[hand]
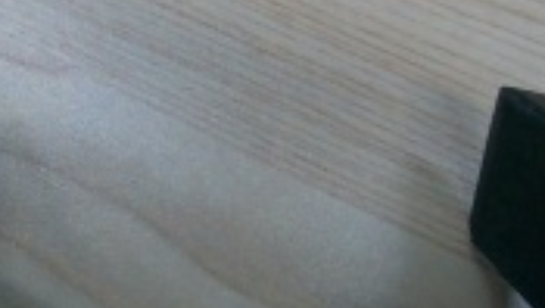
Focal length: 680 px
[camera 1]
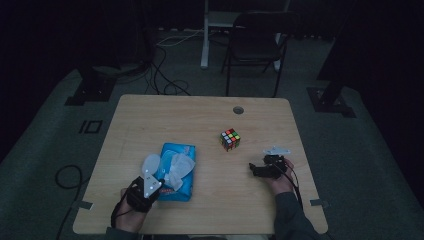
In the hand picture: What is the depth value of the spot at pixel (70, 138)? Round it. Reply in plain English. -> Around 4 inches.
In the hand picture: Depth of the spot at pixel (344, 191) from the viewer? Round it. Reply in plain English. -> Its depth is about 4 inches.
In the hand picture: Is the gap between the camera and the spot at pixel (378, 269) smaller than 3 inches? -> no
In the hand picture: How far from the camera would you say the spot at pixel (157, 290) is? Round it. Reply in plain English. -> Approximately 4 inches.
